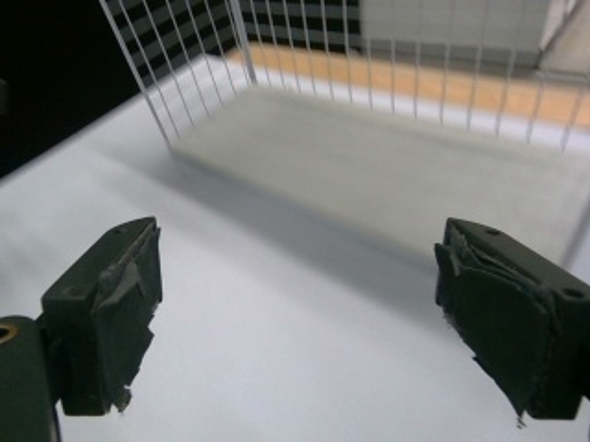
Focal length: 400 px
Query: Determine whether the spot at (214, 186) is positioned at a distance of less than 20 cm from the camera.
Result: Nope
Query: Camera-to-spot at (314, 396) range, in centimetres? Use a full sentence.
Result: From where the picture was taken, the spot at (314, 396) is about 25.2 cm away.
Query: which of the spot at (63, 172) and the spot at (513, 155) does the camera see from farther away
Use a full sentence.
Result: When the spot at (63, 172) and the spot at (513, 155) are compared by camera distance, the farther is the spot at (63, 172).
Query: Distance of the spot at (163, 192) from camera < 70 cm?
Result: Yep
Query: How far does the spot at (496, 212) lie from the point of view of this shot, in centimetres? Use a full sentence.
Result: The distance between the camera and the spot at (496, 212) comes out to 30.7 cm.
Query: How far away does the spot at (299, 350) sit from the point where this was shot, in centimetres? Use a full sentence.
Result: Measured from the camera, the spot at (299, 350) is 27.4 cm away.
Query: Please give distance of the spot at (513, 155) from the spot at (314, 396). I need it in centimetres. Use a full sentence.
Result: Between the spot at (513, 155) and the spot at (314, 396), the distance is 25.4 cm.
